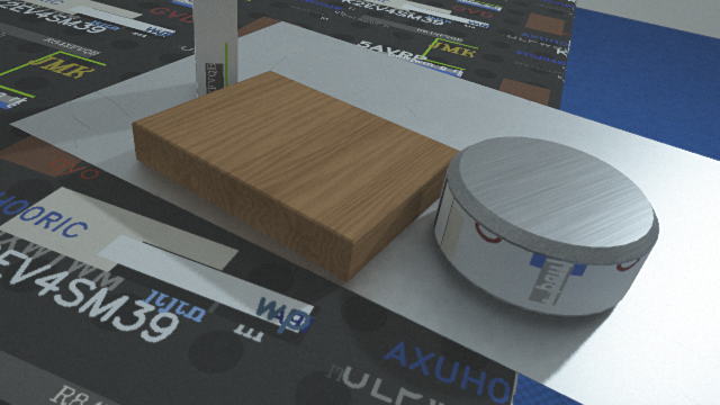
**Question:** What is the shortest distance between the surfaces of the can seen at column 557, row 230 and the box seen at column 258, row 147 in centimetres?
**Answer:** 0.5 centimetres

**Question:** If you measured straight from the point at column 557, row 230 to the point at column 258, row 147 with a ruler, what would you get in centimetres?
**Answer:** 12.9 centimetres

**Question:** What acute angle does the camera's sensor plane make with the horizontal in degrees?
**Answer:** 55°

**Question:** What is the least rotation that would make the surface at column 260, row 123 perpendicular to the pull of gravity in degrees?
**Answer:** 0°

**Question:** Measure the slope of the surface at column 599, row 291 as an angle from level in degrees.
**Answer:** 90°

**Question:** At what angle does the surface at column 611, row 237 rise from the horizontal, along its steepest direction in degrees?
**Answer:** 0°

